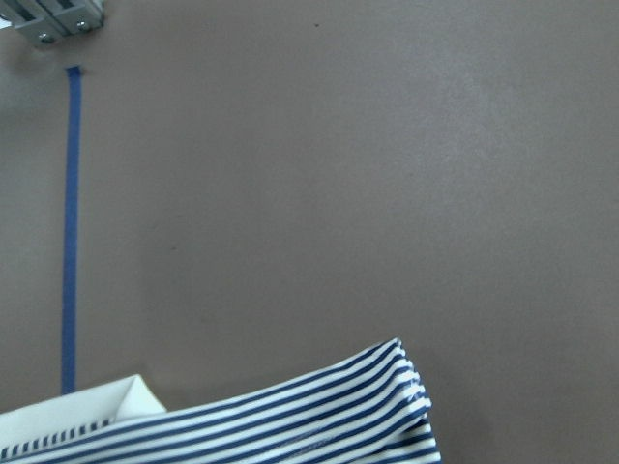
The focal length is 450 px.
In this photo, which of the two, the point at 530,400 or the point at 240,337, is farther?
the point at 240,337

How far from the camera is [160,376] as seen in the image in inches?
10.12

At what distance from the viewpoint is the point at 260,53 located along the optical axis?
30.8 centimetres

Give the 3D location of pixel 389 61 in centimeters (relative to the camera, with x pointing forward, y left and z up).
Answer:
(28.4, -5.0, 10.8)

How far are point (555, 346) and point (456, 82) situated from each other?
15.8 cm

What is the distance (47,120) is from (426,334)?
0.307 meters

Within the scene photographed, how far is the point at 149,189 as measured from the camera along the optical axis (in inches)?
11.65

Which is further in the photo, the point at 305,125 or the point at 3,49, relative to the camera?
the point at 3,49

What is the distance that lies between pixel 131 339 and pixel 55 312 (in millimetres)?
58

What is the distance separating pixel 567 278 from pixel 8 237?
0.350m

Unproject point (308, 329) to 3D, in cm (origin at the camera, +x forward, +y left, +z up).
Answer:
(24.6, 0.1, -5.4)

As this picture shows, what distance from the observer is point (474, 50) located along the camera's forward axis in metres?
0.273

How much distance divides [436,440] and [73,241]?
252 mm

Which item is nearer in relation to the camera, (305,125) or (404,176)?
(404,176)

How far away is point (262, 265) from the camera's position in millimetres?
263

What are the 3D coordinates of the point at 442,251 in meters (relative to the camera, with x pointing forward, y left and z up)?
(0.242, -0.071, -0.012)

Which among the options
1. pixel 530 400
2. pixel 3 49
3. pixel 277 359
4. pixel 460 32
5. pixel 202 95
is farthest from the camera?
pixel 3 49

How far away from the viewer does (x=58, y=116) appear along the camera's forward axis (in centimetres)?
33.2

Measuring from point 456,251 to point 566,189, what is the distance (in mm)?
66

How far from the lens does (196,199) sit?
11.25 inches

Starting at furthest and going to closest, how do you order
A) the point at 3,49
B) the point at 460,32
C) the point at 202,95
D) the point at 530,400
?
1. the point at 3,49
2. the point at 202,95
3. the point at 460,32
4. the point at 530,400

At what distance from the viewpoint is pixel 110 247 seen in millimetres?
289

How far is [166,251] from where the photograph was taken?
0.917 feet
